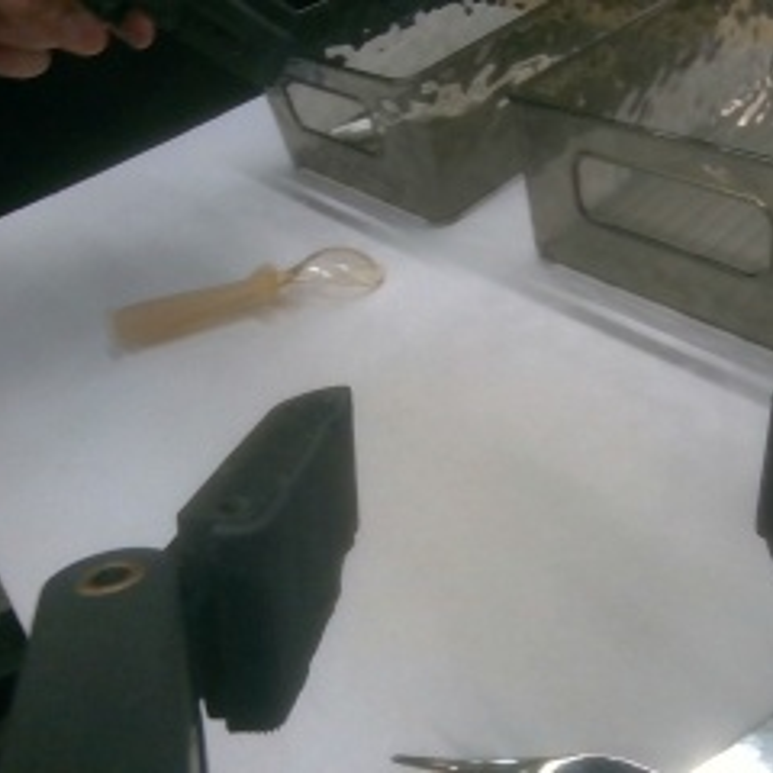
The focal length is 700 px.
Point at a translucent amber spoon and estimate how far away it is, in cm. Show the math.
Location: (336, 268)
Edge pixels: (113, 327), (376, 263)
Size in pixels = sqrt((376 - 113)^2 + (327 - 263)^2) = 271 px
Real size ≈ 12.5 cm
Distance from the camera = focal length * real size / size in pixels = 700 * 12.5 / 271 = 32.3 cm
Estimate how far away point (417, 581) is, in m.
0.216
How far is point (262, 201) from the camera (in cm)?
41.2
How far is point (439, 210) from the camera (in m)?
0.354
